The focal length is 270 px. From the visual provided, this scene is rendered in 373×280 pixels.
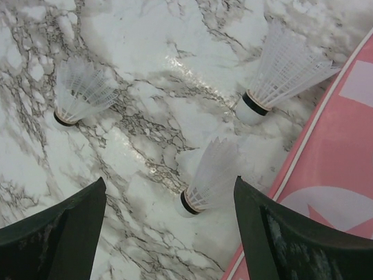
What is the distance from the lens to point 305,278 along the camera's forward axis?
67 mm

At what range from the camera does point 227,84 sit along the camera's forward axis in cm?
25.7

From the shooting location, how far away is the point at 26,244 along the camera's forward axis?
0.07 m

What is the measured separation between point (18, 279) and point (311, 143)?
0.653ft

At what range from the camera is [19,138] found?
35.0 cm

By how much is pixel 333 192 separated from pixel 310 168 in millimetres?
23

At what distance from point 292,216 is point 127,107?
0.23 meters

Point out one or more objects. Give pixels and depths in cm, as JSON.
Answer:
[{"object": "shuttlecock", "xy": [207, 177], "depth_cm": 26.2}]

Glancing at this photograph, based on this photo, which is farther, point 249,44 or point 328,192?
point 249,44

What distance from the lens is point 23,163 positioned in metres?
0.35

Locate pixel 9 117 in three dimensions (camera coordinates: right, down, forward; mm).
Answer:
(-237, -30, 355)

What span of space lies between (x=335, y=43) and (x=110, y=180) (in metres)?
0.26

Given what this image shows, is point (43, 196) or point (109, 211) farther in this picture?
point (43, 196)

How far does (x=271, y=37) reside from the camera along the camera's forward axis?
0.23m

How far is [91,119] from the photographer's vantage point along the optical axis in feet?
1.02

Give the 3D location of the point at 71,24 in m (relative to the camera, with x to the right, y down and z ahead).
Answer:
(-0.134, -0.135, 0.316)

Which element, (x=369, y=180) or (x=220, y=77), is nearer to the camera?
(x=369, y=180)

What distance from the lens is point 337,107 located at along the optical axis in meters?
0.20
